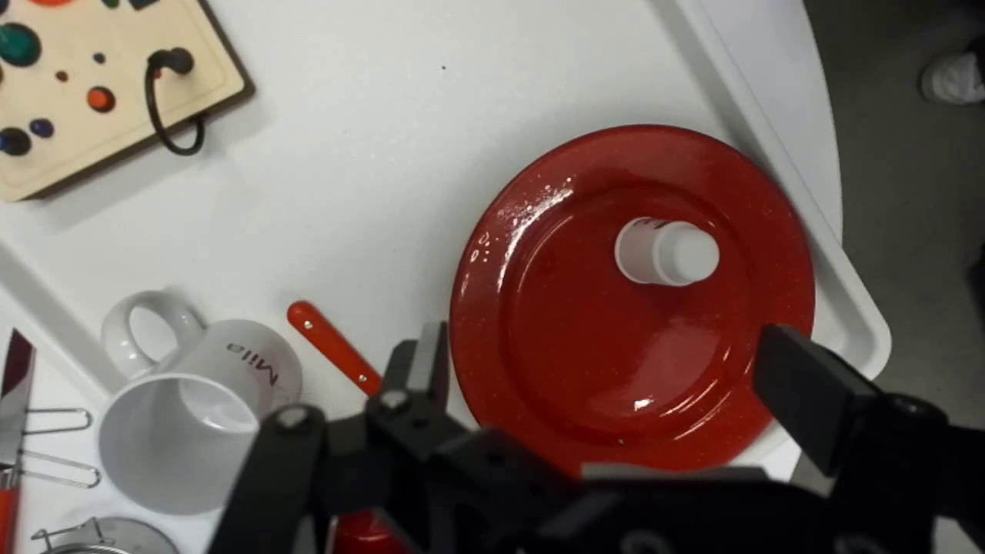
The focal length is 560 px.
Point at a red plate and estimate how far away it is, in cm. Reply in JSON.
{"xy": [603, 360], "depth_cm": 40.6}
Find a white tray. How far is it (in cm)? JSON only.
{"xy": [422, 93], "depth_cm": 35.9}
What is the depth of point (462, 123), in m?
0.365
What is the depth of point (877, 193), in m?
1.303
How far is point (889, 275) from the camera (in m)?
1.350
